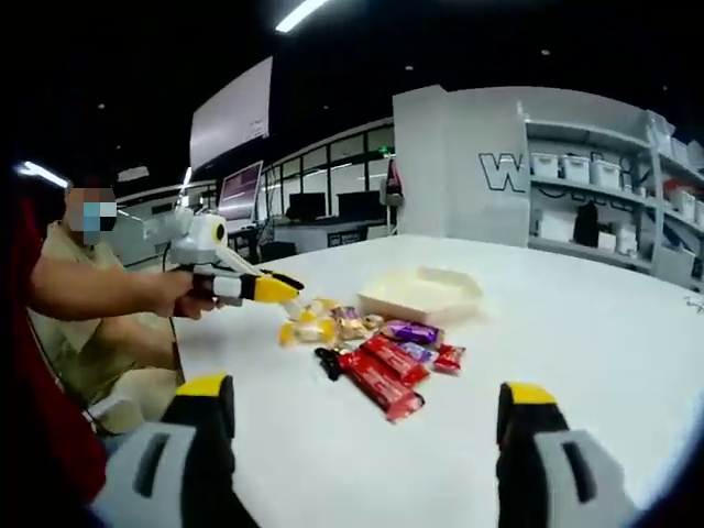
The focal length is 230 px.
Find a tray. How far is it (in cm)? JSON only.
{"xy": [422, 294], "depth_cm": 41.5}
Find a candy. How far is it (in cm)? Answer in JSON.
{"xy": [307, 327], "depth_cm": 28.9}
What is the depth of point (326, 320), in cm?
30.4
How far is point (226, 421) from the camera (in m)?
0.068
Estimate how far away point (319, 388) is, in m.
0.202
